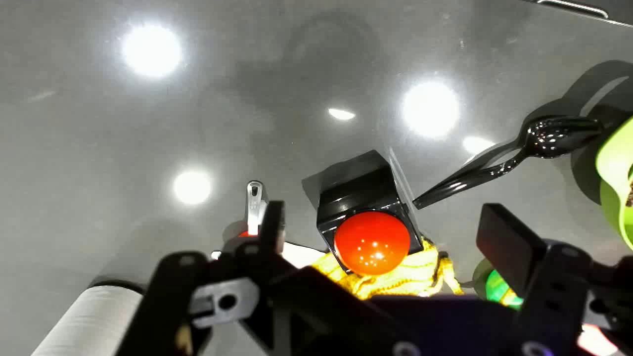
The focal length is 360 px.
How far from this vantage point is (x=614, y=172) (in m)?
0.374

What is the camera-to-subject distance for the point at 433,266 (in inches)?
21.10

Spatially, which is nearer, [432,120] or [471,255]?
[432,120]

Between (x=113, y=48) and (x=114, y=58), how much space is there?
12 mm

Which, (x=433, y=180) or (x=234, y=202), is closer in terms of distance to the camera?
(x=433, y=180)

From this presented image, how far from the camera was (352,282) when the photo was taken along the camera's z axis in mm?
512

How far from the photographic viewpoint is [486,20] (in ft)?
1.283

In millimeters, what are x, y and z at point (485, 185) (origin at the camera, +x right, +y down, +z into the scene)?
(226, 9, 488)

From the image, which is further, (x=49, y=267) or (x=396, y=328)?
(x=49, y=267)

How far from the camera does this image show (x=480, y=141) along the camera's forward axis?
457 mm

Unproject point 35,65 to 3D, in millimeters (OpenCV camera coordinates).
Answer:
(-350, -142, 452)

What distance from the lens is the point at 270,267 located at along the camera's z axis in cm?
10.6

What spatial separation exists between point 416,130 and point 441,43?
0.104 meters

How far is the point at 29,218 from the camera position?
0.577 m

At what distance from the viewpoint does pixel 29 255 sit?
2.031ft

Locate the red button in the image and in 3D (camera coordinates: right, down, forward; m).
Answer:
(372,244), at (0.064, 0.075, 0.418)

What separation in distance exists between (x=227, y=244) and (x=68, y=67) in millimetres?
317

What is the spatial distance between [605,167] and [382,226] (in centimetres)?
23.6
